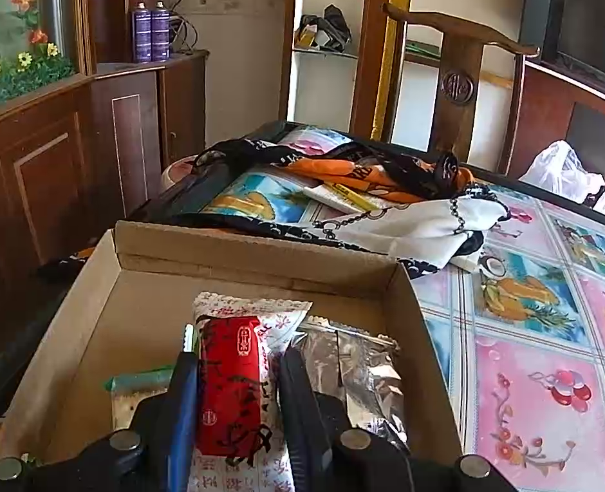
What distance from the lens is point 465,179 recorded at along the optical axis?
1.363ft

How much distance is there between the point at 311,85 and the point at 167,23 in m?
0.582

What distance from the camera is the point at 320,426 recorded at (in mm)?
84

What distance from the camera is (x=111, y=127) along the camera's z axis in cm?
116.3

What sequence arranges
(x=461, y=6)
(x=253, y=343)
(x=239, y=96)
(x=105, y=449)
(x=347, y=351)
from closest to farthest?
(x=105, y=449)
(x=253, y=343)
(x=347, y=351)
(x=461, y=6)
(x=239, y=96)

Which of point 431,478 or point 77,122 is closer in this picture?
point 431,478

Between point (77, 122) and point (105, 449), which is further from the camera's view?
point (77, 122)

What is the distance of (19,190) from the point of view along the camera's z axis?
841 millimetres

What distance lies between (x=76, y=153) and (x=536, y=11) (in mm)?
1625

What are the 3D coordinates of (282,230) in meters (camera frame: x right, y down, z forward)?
(-0.017, -0.013, 0.338)

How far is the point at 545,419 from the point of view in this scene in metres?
0.218

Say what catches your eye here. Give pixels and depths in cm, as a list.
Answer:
- cardboard box [262, 255]: 26.4 cm

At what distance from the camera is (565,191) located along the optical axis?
1.194 metres

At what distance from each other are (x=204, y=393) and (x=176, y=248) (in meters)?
0.173

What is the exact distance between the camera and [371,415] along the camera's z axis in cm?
17.7

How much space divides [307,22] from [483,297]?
4.208ft

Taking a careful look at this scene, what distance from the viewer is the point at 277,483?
3.65 inches

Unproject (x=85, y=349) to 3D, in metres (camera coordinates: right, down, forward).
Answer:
(-0.128, 0.062, 0.205)
